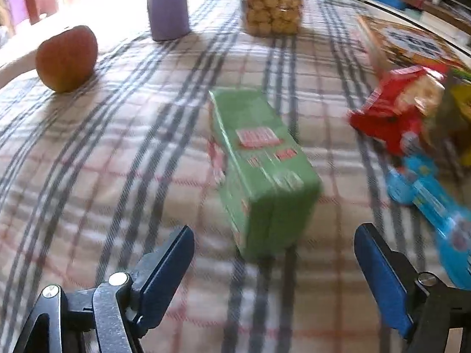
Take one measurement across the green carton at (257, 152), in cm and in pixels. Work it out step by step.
Real size ≈ 8.9 cm
Endpoints: (236, 89), (289, 246)
Size in the image = √((289 − 236)² + (246 − 89)²) = 166 px
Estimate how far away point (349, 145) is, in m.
0.185
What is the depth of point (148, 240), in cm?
13.0
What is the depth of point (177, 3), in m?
0.298
